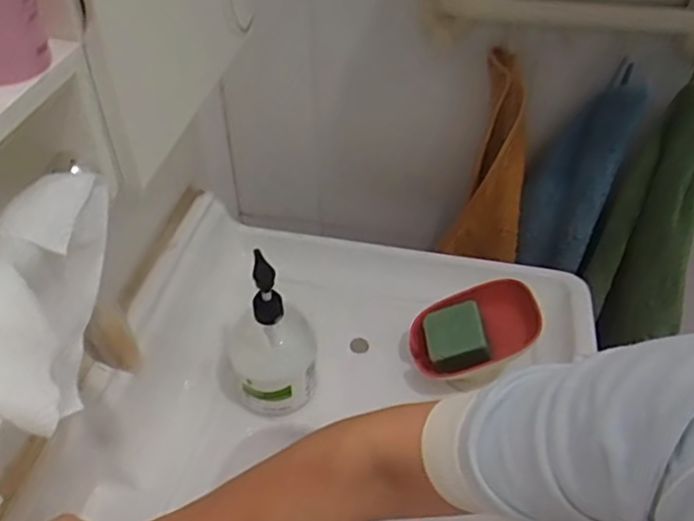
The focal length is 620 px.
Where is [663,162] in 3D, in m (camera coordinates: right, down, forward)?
(0.344, -0.106, 0.677)

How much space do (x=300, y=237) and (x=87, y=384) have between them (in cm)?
30.8

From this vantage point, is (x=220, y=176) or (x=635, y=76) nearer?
(x=635, y=76)

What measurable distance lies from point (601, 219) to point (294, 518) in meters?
0.53

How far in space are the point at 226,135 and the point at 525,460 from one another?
65.4cm

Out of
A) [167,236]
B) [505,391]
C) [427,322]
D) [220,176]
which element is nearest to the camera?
[505,391]

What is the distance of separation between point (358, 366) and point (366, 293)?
0.09m

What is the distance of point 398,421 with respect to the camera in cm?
38.8

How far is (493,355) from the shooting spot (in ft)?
1.95

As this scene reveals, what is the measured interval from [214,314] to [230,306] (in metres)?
0.02

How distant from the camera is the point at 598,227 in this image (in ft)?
2.45

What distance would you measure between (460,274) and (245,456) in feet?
1.02

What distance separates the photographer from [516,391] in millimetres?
329

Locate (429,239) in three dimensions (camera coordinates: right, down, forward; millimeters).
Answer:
(123, -31, 929)

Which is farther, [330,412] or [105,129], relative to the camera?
[330,412]

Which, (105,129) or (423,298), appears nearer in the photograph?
(105,129)

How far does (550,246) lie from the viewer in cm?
77.7

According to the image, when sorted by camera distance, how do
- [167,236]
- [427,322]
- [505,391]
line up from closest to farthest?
[505,391] < [427,322] < [167,236]

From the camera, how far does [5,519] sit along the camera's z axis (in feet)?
1.48

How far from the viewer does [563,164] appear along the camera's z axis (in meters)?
0.72

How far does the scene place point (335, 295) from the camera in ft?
2.39

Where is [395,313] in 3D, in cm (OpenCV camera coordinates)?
(5.6, 6.0, 71.4)

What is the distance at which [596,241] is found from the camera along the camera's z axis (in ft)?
2.49
